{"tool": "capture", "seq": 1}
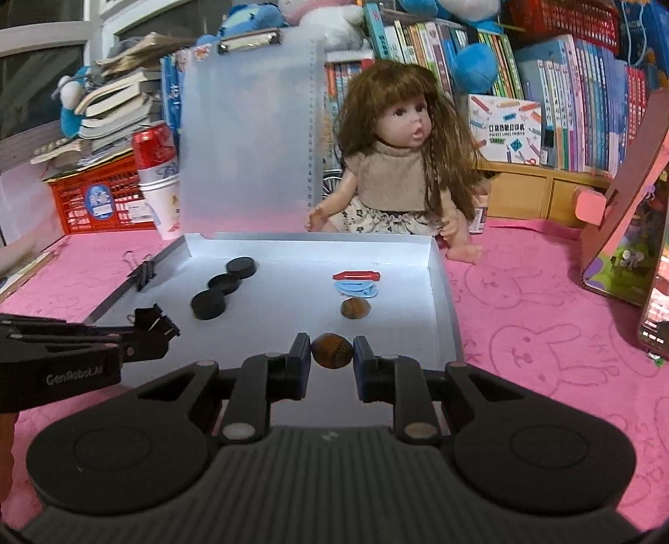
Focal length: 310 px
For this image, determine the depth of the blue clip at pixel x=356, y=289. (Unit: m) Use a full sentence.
Seen from the camera, the blue clip at pixel x=356, y=289 lies at a depth of 0.277m.

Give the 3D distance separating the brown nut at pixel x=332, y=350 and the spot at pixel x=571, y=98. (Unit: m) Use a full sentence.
Measured in 3D, the distance from the brown nut at pixel x=332, y=350 to the spot at pixel x=571, y=98 is 0.494m.

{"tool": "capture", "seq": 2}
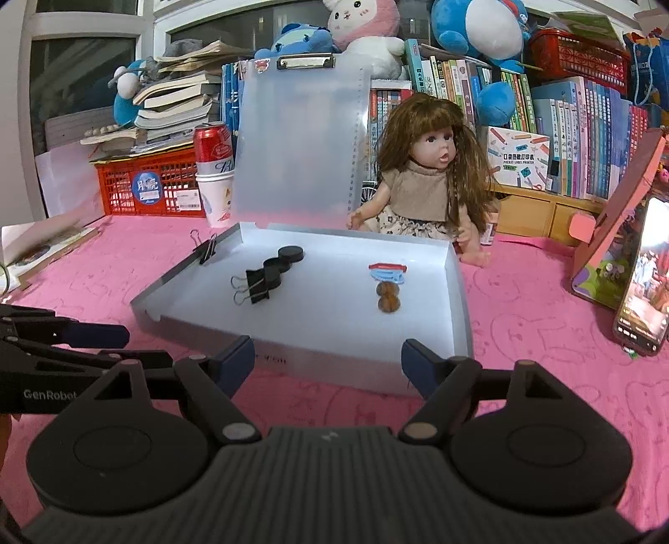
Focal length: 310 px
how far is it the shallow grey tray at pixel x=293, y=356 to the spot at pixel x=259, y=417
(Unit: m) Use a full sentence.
The shallow grey tray at pixel x=293, y=356 and the spot at pixel x=259, y=417 sit about 0.051m from each other.

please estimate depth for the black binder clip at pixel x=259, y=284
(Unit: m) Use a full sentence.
The estimated depth of the black binder clip at pixel x=259, y=284 from the camera is 0.311m.

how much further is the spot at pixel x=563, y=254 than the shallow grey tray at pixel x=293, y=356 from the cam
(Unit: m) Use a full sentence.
The distance from the camera to the spot at pixel x=563, y=254 exceeds that to the shallow grey tray at pixel x=293, y=356 by 0.201m.

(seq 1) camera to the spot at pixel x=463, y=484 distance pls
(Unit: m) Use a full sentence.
The spot at pixel x=463, y=484 sits 0.040m from the camera.

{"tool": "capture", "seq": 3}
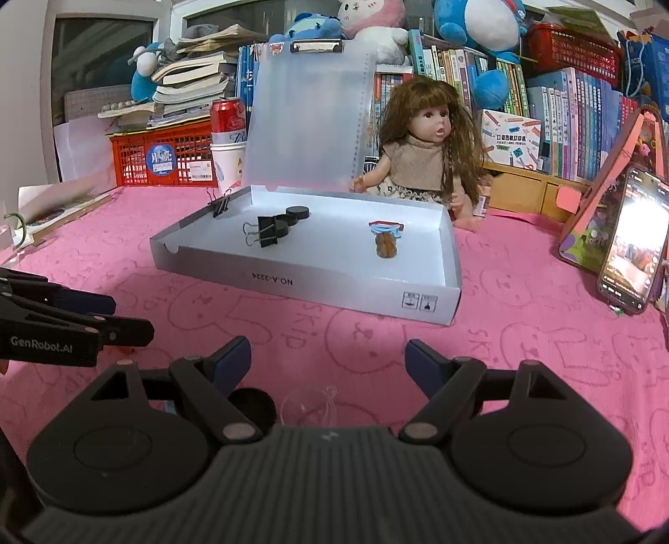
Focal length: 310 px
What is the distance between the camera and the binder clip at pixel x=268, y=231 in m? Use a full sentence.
The scene depth at the binder clip at pixel x=268, y=231 is 0.343m.

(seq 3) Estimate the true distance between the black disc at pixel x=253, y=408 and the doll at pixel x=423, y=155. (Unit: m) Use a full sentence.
In the real scene, the black disc at pixel x=253, y=408 and the doll at pixel x=423, y=155 are separated by 0.420m, point to point.

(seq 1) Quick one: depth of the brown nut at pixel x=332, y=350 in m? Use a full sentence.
From the look of it, the brown nut at pixel x=332, y=350 is 0.130m from the camera.

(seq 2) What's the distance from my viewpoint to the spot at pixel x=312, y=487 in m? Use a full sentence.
The spot at pixel x=312, y=487 lies at roughly 0.041m from the camera.

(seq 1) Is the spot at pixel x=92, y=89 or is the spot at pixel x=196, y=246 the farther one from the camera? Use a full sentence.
Seen from the camera, of the spot at pixel x=92, y=89 and the spot at pixel x=196, y=246 the further one is the spot at pixel x=92, y=89.

